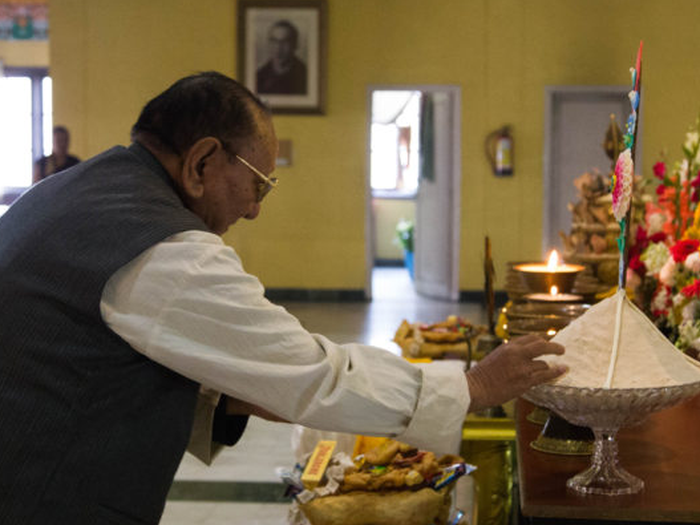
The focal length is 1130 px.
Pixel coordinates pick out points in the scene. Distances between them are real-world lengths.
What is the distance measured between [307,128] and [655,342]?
10078 mm

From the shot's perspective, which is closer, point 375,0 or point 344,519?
point 344,519

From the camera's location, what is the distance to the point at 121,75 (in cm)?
1198

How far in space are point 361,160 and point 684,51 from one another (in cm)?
349

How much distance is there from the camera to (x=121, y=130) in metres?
12.0

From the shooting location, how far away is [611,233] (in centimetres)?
420

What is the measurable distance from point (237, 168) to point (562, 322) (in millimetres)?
1083

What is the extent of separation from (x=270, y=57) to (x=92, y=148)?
2.14 metres

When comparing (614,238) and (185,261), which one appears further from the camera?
(614,238)

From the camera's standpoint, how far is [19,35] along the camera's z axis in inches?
612

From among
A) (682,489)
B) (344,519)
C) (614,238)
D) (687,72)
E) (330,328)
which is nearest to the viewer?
(682,489)

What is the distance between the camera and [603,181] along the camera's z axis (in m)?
4.54

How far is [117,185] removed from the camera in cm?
165

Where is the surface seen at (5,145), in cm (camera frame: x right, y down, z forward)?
(-498, -169, 1634)

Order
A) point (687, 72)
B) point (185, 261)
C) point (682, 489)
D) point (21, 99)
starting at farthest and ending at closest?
point (21, 99), point (687, 72), point (682, 489), point (185, 261)

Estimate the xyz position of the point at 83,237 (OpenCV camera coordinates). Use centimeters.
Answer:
(-38, -4, 159)

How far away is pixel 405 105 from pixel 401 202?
1.52 m

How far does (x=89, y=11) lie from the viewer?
12.0 meters

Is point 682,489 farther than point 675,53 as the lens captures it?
No

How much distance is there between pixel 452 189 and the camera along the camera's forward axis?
470 inches

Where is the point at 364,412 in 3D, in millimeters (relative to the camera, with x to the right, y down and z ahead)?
(21, 214, 1605)

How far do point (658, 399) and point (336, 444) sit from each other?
180cm

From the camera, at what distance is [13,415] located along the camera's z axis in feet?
5.14
